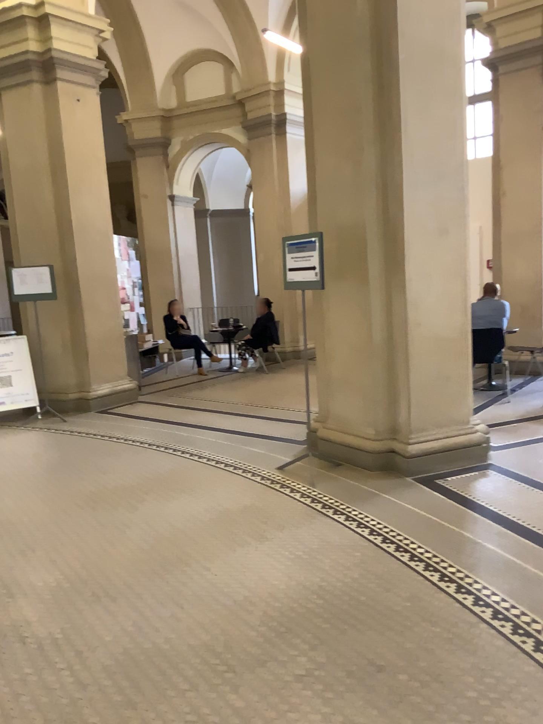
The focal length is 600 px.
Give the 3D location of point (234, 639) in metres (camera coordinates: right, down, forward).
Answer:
(-0.16, 1.18, 2.55)

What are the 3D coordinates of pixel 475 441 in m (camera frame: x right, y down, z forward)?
(1.55, 0.62, 4.61)

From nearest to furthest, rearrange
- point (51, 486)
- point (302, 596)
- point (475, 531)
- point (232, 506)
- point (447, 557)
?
point (302, 596) → point (447, 557) → point (475, 531) → point (232, 506) → point (51, 486)

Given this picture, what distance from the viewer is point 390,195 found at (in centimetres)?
433

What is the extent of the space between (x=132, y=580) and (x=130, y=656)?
66cm

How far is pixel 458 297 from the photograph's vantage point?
15.0ft

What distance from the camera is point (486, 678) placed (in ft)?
7.27

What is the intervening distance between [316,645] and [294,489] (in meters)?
1.82

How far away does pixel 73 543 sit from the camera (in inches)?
142

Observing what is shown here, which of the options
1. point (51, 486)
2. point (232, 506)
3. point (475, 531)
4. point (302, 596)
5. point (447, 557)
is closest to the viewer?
point (302, 596)

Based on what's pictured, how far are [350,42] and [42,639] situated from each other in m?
4.24

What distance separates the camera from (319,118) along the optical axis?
4613mm

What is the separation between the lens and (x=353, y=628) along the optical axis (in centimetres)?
258

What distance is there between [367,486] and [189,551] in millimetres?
1443

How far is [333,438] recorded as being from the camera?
189 inches

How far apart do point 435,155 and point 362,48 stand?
0.94 m

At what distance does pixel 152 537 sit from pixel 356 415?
6.09 feet

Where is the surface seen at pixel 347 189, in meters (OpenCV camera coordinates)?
(0.56, -1.26, 4.45)

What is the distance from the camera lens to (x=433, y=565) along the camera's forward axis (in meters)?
3.06

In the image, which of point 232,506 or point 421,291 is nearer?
point 232,506

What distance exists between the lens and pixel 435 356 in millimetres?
4512

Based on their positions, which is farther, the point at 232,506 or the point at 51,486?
the point at 51,486

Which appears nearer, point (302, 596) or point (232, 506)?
point (302, 596)
